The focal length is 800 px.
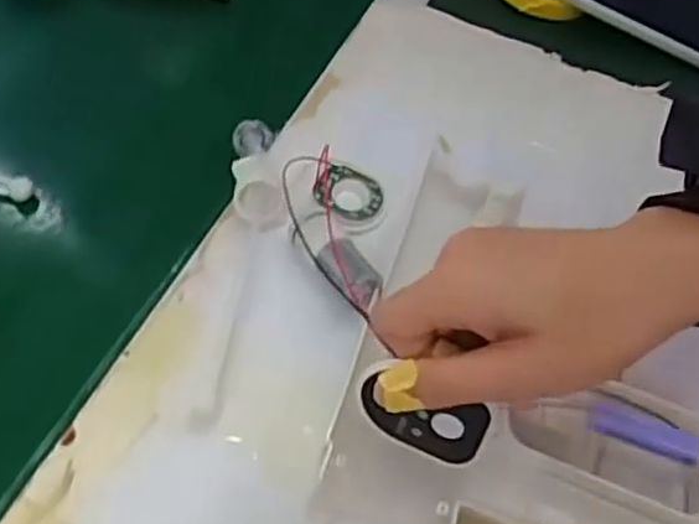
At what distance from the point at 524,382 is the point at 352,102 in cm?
26.0

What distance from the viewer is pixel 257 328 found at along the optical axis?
0.42 meters

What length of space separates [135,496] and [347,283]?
5.41 inches

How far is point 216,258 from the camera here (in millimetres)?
437

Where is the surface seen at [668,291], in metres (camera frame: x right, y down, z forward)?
(0.118, 0.010, 0.295)

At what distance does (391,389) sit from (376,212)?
163 millimetres

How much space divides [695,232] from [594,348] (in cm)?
6.1

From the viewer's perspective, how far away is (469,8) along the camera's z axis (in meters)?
0.55

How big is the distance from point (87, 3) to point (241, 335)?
333 mm

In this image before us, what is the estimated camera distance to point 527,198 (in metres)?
0.47

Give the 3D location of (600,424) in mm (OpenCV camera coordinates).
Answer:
(114, 73, 371)

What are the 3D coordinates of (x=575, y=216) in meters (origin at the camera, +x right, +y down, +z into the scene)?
(0.133, -0.028, 0.466)

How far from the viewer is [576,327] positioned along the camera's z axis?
29.4cm

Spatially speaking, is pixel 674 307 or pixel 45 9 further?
pixel 45 9

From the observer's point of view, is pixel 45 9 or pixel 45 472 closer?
pixel 45 472

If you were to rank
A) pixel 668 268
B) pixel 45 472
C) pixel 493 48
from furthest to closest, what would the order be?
pixel 493 48 > pixel 45 472 > pixel 668 268

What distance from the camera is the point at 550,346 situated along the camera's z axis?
294 millimetres

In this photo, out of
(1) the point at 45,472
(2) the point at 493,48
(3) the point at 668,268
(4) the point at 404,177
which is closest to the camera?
(3) the point at 668,268

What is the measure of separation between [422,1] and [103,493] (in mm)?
380

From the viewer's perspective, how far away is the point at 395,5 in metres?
0.55

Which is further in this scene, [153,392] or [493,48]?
[493,48]

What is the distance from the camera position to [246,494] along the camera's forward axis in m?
0.37

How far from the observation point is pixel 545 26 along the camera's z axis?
554mm
